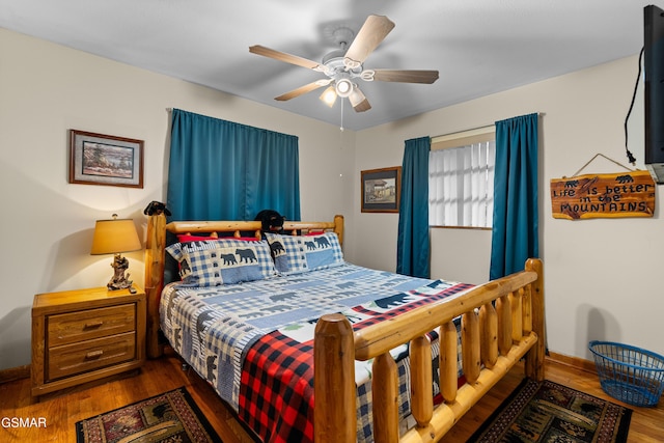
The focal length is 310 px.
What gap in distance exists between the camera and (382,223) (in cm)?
404

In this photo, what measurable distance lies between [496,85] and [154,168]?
3.13 meters

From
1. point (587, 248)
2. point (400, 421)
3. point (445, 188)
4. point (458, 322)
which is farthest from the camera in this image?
point (445, 188)

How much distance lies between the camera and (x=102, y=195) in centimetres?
246

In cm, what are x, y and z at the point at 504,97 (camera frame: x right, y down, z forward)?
(162, -117, 295)

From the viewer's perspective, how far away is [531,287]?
2207 mm

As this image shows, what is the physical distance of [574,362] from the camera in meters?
2.53

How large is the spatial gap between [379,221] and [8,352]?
11.6 ft

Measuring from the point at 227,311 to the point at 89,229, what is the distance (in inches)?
57.5

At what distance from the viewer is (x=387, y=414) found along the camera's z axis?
3.42 feet

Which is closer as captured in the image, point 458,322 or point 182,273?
point 458,322

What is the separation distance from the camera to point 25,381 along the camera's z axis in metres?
2.16

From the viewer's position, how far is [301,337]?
1.43 metres

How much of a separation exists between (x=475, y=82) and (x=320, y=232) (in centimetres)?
214

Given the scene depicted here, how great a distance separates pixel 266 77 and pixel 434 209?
87.1 inches

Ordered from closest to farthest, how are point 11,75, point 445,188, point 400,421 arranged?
point 400,421 → point 11,75 → point 445,188

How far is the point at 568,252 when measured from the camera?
8.54 ft

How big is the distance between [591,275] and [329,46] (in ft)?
8.75

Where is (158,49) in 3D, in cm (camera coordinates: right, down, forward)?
(-128, -127, 231)

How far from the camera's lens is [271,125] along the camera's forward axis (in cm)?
349

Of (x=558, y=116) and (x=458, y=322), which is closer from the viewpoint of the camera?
(x=458, y=322)

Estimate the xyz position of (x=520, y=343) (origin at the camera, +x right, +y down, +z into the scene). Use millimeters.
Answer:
(1205, 783, 2010)

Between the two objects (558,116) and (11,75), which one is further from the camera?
(558,116)
